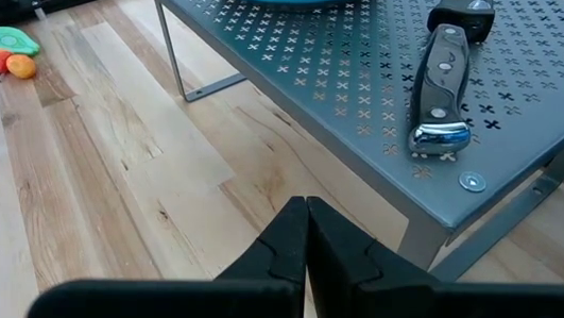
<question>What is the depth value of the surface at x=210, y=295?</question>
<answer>The surface at x=210, y=295 has a depth from the camera of 1.3 inches.</answer>
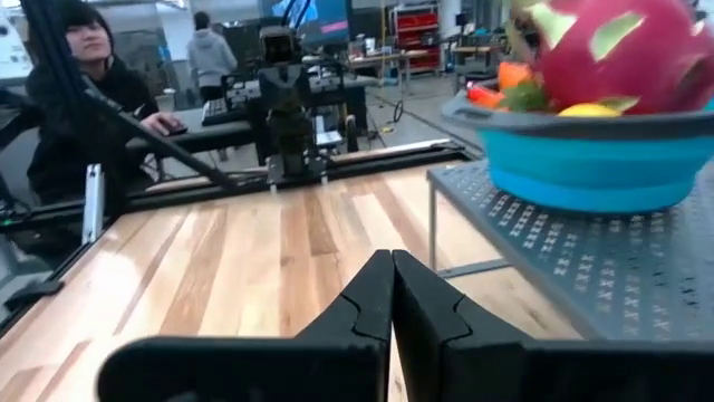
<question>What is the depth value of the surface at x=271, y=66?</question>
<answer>The surface at x=271, y=66 has a depth from the camera of 21.9 inches.</answer>
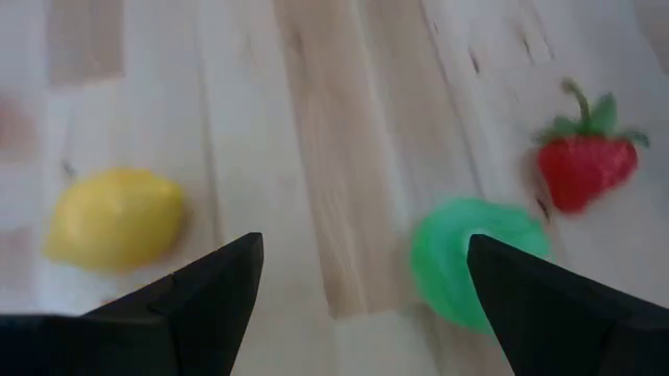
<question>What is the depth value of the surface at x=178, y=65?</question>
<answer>The surface at x=178, y=65 has a depth from the camera of 7.2 inches.</answer>
